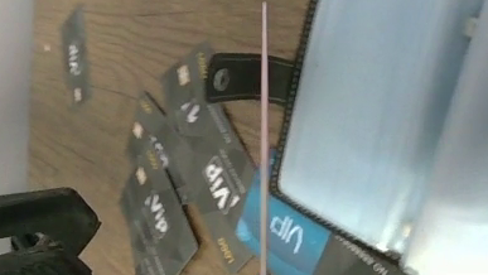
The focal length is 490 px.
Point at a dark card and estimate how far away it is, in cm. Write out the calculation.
Position in the image: (75, 43)
Endpoints: (72, 13), (78, 104)
Apparent size = √((78 − 72)² + (104 − 13)²) = 91 px
True size ≈ 8.2 cm
Distance = focal length × true size ÷ apparent size = 490 × 8.2 ÷ 91 = 44.2 cm
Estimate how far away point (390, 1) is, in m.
0.176
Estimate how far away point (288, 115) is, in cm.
22.6
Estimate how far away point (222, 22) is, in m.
0.271
